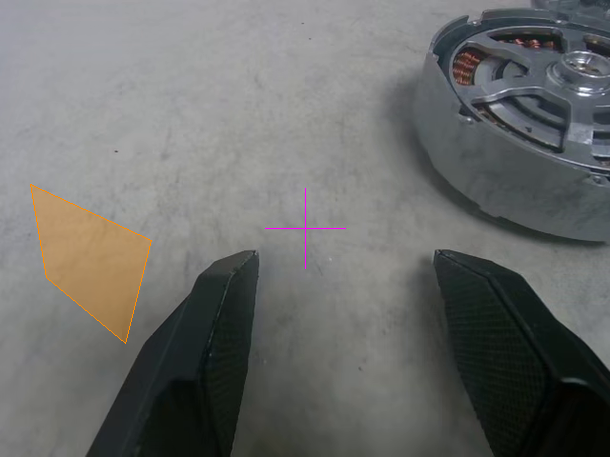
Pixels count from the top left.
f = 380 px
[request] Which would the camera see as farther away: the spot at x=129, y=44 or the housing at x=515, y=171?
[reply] The spot at x=129, y=44.
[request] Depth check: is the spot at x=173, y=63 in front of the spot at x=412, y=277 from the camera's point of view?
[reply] Nope.
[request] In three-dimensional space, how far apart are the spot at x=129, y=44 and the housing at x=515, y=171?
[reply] 178mm.
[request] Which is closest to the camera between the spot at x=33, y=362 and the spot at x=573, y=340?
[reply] The spot at x=573, y=340.
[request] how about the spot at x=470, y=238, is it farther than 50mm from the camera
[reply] Yep.
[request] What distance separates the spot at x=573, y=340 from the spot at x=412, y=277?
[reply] 43mm.
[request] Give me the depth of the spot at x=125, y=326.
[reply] 94mm.
